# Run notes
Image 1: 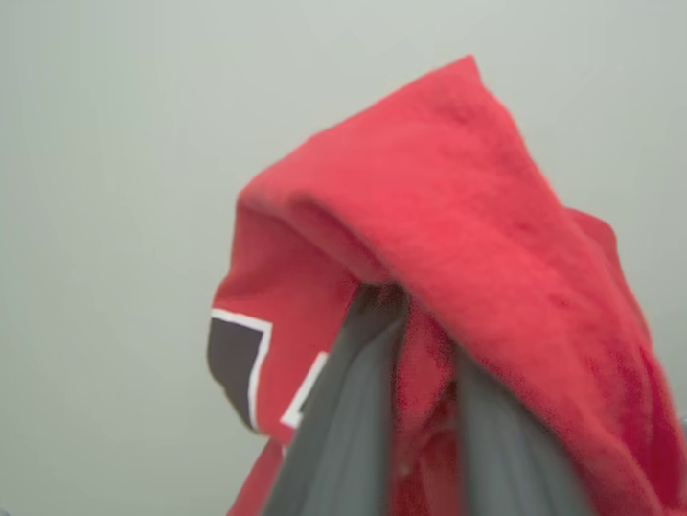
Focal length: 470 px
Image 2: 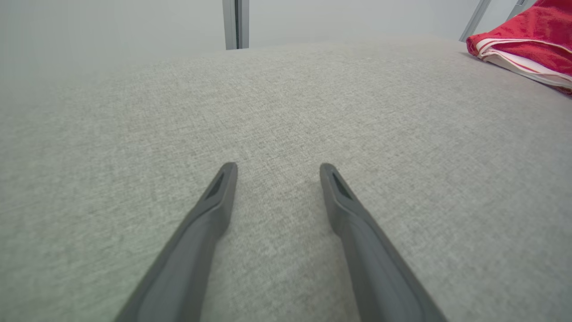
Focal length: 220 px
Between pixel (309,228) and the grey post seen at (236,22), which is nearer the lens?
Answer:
It looks like pixel (309,228) is nearer.
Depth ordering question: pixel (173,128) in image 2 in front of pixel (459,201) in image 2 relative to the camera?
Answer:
Nope.
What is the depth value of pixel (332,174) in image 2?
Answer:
Roughly 93 mm from the viewpoint.
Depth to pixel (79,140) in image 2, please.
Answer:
124 mm, roughly.
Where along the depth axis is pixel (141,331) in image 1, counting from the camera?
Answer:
Maybe 636 mm.
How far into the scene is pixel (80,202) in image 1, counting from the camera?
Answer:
589 mm or so.
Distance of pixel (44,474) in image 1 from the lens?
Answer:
Roughly 736 mm.
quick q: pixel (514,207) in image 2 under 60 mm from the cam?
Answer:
Nope.
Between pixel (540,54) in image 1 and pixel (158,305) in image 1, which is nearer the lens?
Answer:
Pixel (540,54) in image 1 is the nearer one.
